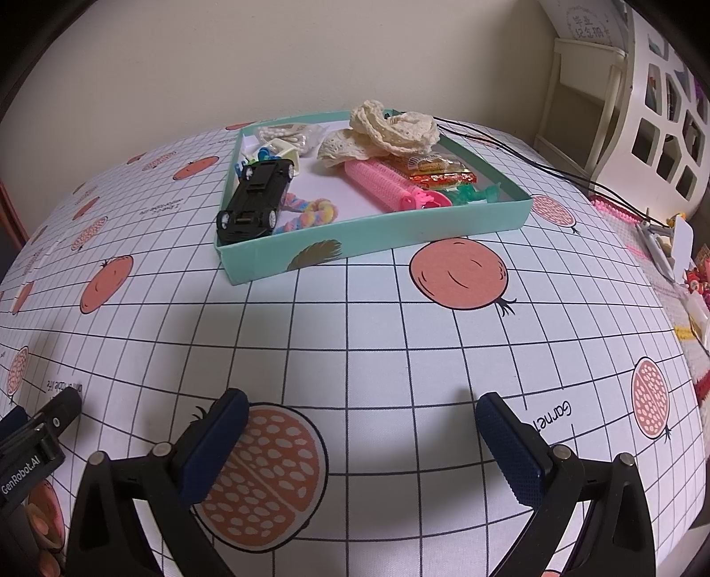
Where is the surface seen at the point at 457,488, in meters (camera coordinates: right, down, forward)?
(0.040, 0.072, 0.090)

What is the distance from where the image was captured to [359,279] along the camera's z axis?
0.513 feet

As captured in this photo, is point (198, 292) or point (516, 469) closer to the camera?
point (516, 469)

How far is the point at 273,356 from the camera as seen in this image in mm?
127

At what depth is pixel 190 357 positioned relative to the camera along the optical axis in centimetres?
12.4

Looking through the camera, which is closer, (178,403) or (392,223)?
(178,403)

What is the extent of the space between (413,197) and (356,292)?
7.5 cm

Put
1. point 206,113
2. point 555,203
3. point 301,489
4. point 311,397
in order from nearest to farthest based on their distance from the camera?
point 301,489
point 311,397
point 555,203
point 206,113

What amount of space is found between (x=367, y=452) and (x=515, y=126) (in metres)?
0.674

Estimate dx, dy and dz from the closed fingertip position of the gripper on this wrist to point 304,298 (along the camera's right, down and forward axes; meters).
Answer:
(-0.031, -0.045, 0.019)

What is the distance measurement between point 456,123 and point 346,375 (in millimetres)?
473

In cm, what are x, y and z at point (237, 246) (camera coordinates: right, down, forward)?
(-6.3, -3.5, 12.9)

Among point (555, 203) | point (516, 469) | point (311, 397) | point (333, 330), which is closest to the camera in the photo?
point (516, 469)

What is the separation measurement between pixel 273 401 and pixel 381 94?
1.837 feet

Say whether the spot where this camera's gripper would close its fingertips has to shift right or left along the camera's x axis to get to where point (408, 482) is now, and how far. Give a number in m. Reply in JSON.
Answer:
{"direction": "right", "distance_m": 0.018}

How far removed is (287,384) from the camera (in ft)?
0.389

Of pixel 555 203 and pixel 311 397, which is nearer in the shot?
pixel 311 397

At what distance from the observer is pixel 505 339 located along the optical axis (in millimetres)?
133

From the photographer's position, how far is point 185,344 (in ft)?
0.423

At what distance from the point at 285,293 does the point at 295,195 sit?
0.108 m

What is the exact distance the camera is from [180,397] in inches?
4.36

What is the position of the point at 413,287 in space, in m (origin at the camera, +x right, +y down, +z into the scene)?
(0.030, -0.015, 0.153)

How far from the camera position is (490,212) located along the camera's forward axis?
0.166 m

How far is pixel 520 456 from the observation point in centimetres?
6.6

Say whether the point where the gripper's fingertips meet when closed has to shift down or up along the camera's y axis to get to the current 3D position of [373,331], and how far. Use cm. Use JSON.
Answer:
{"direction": "up", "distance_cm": 2.8}

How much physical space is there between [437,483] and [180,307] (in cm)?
16.9

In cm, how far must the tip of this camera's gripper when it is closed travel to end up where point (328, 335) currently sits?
3.1
